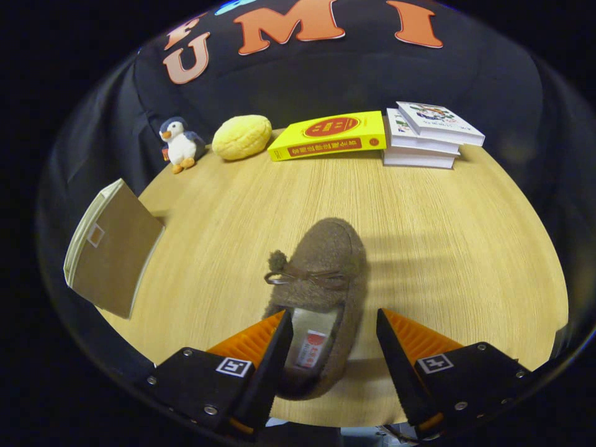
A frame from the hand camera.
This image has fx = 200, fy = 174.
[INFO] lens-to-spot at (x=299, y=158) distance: 448 millimetres
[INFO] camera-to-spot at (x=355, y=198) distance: 323 millimetres
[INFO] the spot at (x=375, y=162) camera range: 377 millimetres
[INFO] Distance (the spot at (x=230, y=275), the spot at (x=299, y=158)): 322 millimetres
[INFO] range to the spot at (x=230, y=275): 289 millimetres
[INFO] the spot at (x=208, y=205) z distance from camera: 418 millimetres
